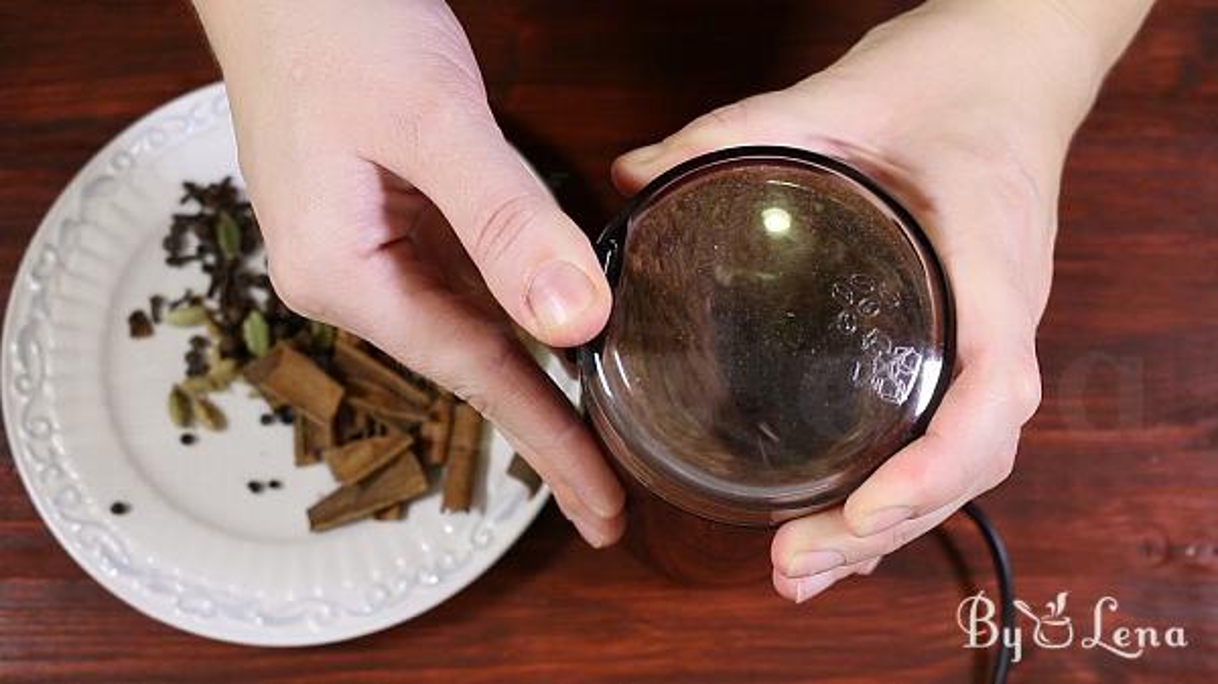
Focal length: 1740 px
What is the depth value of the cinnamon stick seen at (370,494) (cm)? About 60.6cm.
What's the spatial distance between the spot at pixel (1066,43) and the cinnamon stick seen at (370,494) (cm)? About 27.7cm.
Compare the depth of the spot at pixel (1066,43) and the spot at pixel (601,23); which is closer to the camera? The spot at pixel (1066,43).
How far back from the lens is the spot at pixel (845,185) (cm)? About 45.9cm.
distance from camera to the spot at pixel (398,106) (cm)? About 47.7cm.
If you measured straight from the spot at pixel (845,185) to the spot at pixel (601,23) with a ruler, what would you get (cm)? About 23.2cm.
